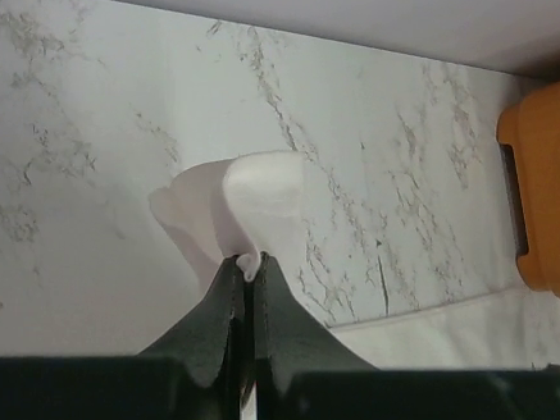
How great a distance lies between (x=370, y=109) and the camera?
1.459 ft

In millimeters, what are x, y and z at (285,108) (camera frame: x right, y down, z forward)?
(3, -77, 380)

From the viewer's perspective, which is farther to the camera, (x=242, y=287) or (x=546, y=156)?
(x=546, y=156)

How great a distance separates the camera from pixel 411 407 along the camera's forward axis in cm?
3.3

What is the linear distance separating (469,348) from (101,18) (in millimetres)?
436

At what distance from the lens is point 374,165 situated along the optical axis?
1.438ft

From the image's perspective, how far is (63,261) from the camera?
0.865ft

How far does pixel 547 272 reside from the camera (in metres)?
0.556

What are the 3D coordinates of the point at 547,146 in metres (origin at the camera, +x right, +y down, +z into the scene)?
(0.280, -0.067, 0.536)

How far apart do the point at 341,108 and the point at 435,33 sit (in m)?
0.120

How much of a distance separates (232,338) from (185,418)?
0.044 meters

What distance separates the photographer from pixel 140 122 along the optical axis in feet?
0.991

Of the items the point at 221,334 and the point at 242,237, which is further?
the point at 242,237

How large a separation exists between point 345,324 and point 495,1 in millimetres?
278

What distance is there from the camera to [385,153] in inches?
17.70

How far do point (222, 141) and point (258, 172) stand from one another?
0.600 ft

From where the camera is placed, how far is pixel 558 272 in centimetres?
54.7

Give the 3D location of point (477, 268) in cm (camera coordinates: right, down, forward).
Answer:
(20.2, 6.0, 52.4)

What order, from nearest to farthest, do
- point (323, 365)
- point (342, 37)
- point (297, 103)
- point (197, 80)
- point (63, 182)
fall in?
point (323, 365), point (63, 182), point (197, 80), point (297, 103), point (342, 37)

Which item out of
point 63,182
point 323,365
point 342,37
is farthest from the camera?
point 342,37

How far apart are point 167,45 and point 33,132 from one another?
0.106 metres

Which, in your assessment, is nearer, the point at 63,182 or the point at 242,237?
the point at 242,237

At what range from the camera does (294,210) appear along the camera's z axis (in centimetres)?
17.2
